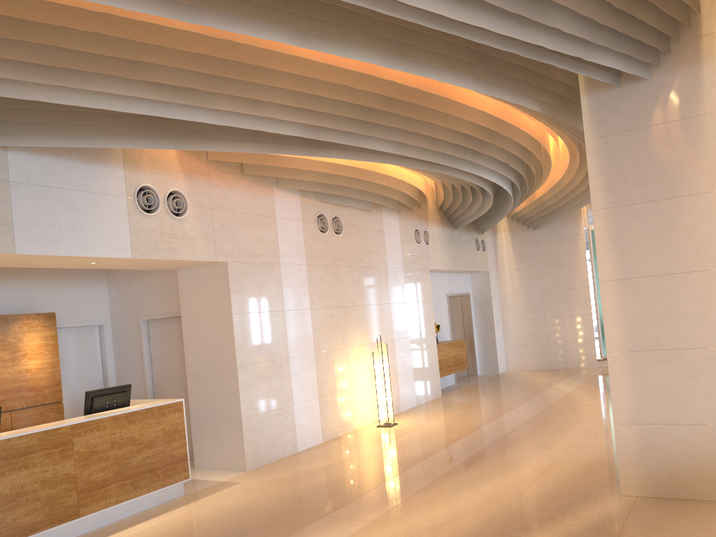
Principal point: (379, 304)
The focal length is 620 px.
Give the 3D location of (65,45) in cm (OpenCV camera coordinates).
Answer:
(-210, -173, 415)

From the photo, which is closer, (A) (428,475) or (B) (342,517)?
(B) (342,517)

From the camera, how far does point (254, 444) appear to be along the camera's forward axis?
778 cm

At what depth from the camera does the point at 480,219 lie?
1437 centimetres

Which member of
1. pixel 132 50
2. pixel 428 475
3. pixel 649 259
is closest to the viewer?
pixel 132 50

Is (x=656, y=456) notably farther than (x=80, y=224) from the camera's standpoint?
No

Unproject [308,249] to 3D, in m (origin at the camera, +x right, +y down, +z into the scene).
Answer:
(-1.05, -0.81, 9.12)

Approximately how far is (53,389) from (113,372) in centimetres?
123

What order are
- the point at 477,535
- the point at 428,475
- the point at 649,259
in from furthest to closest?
the point at 428,475 > the point at 649,259 > the point at 477,535

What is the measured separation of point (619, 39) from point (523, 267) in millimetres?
11308

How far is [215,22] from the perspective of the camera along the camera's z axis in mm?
3567

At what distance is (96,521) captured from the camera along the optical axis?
5.90m

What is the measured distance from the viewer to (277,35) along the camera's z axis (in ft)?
12.5

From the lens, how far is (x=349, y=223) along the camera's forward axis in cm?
1019

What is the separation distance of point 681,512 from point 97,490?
16.9ft

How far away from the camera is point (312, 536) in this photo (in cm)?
512

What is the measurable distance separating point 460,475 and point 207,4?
16.4 feet

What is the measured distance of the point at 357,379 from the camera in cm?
996

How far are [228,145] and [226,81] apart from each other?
3.64ft

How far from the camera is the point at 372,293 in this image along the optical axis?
34.8ft

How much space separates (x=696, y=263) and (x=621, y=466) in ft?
6.03

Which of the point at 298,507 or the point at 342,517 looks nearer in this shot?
the point at 342,517

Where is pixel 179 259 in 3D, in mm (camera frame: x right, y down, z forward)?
(-2261, -503, 7006)
